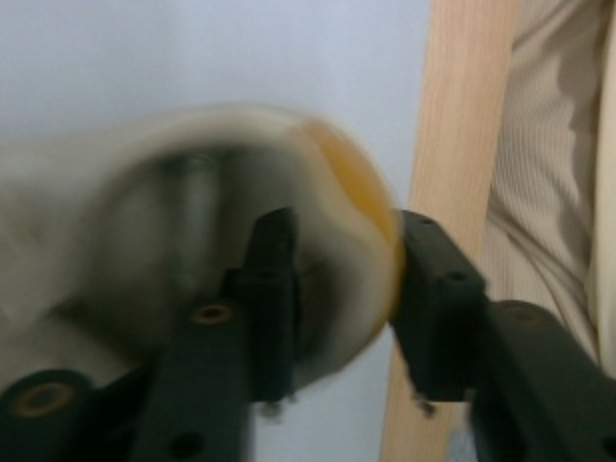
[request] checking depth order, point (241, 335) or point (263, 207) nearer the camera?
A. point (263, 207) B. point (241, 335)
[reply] B.
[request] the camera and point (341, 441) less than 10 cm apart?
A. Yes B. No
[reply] B.
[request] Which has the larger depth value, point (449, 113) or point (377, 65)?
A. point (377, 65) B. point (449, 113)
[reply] B.
